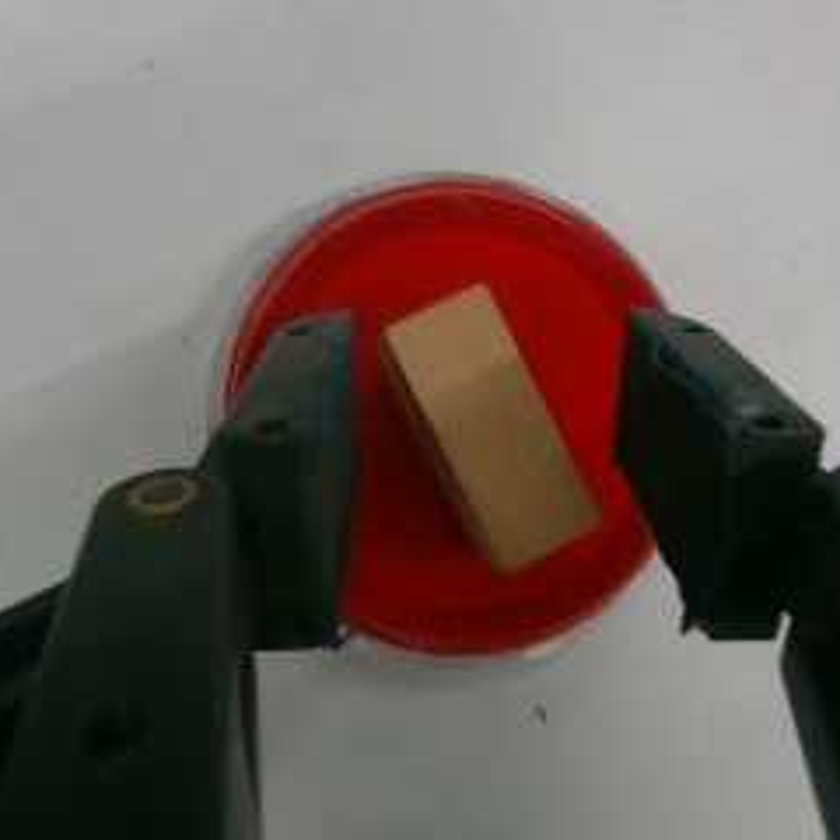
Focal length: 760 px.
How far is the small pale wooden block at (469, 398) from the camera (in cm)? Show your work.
True span ≈ 3.5 cm
Edges: (425, 309), (547, 553)
Span in the image = √((547 - 425)² + (553 - 309)²) = 273 px
Depth = focal length × true span / span in the image = 760 × 3.5 / 273 = 9.7 cm
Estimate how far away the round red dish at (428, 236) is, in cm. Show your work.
True span ≈ 7.4 cm
Edges: (429, 652), (449, 184)
Span in the image = √((449 - 429)² + (652 - 184)²) = 468 px
Depth = focal length × true span / span in the image = 760 × 7.4 / 468 = 12.0 cm
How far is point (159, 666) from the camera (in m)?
0.05
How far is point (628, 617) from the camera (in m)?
0.14
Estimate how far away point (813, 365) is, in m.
0.15
